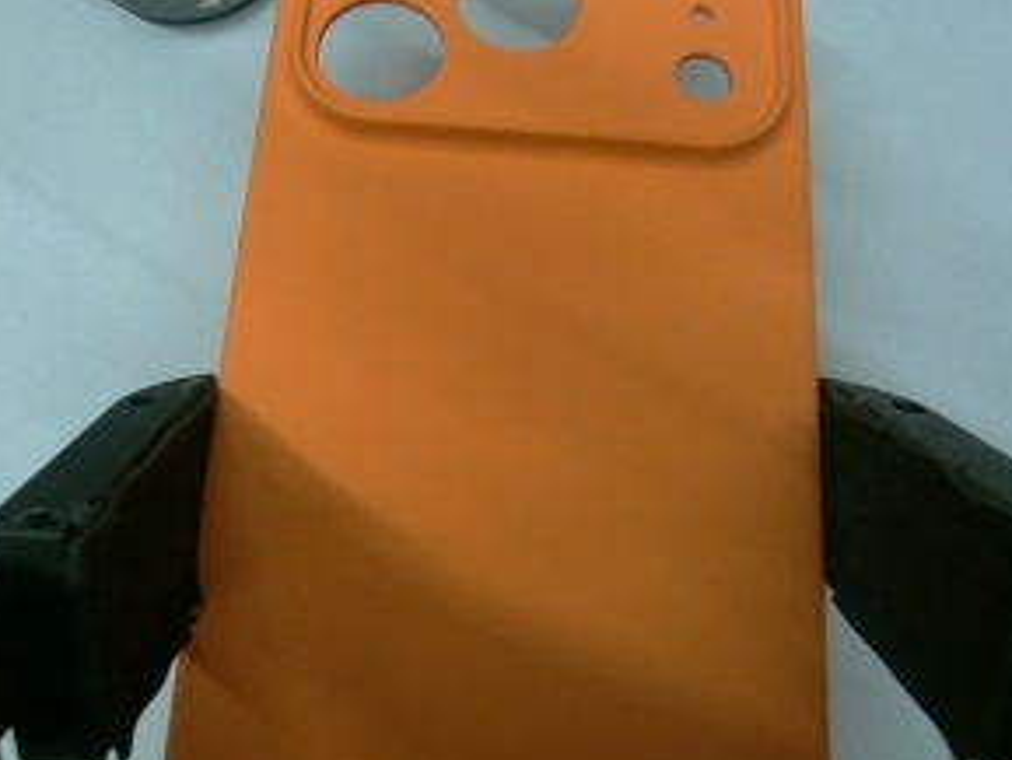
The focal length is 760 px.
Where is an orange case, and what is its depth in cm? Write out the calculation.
Position in the image: (513, 527)
Opposite edges: (225, 360), (814, 360)
Size in pixels = 814 − 225 = 589 px
True size ≈ 6.4 cm
Depth = focal length × true size / size in pixels = 760 × 6.4 / 589 = 8.3 cm
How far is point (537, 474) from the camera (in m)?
0.08
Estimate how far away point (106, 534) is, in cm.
6.1
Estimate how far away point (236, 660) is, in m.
0.08
